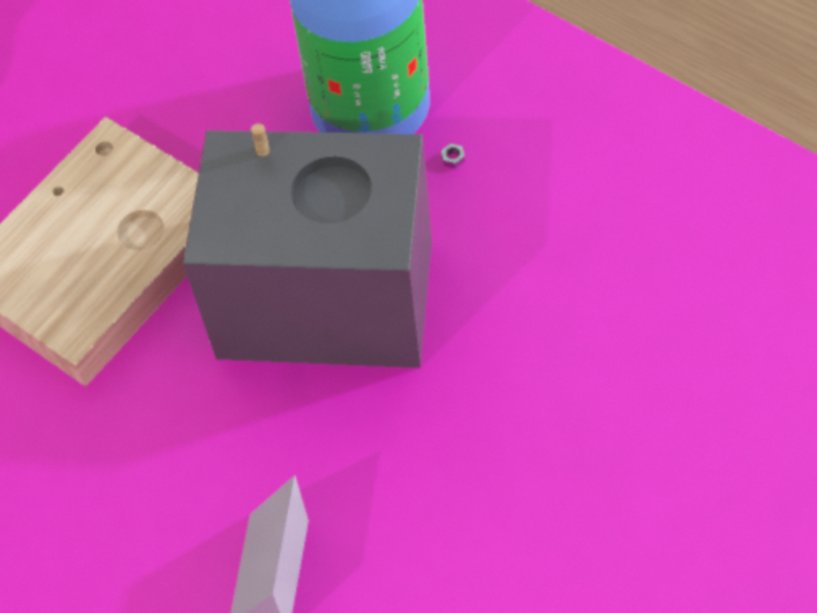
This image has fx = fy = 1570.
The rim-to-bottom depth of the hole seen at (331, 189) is 0.7 centimetres.
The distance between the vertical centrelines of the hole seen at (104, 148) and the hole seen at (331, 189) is 13.4 centimetres.
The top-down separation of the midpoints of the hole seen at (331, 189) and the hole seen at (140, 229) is 9.6 centimetres.
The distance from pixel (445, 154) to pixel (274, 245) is 13.8 centimetres.
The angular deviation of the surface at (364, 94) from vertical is 0°.
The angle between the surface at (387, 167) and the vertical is 90°.
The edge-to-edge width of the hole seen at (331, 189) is 3.3 centimetres.
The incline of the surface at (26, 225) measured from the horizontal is 0°.
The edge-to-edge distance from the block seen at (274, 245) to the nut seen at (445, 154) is 4.0 centimetres.
